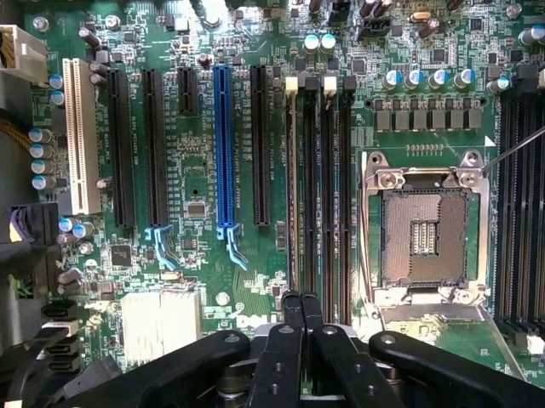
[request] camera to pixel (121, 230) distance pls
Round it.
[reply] ~8 inches
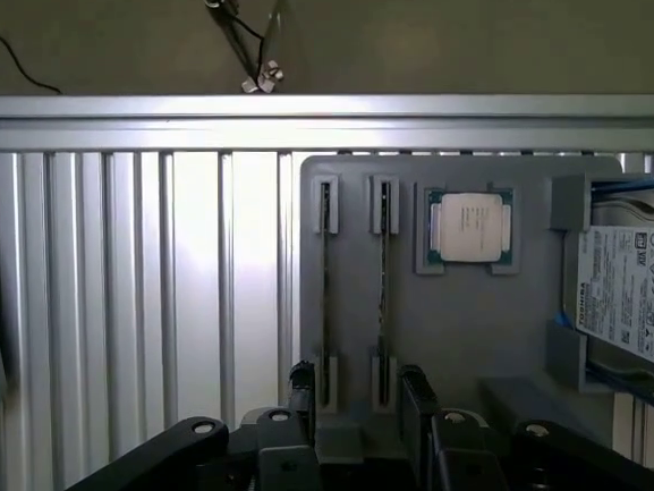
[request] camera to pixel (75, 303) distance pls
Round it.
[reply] ~12 inches
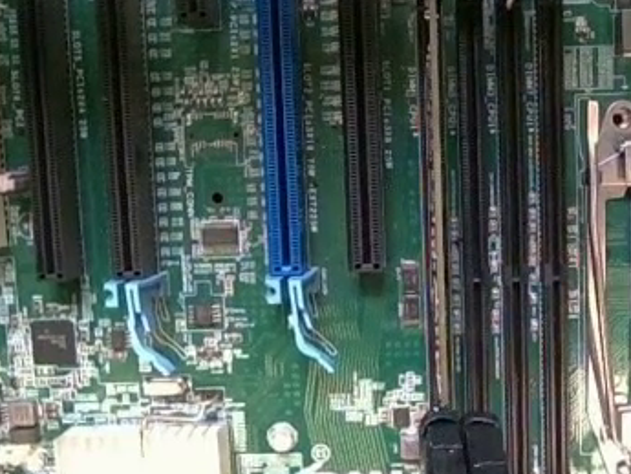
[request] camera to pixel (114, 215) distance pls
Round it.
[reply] ~8 inches
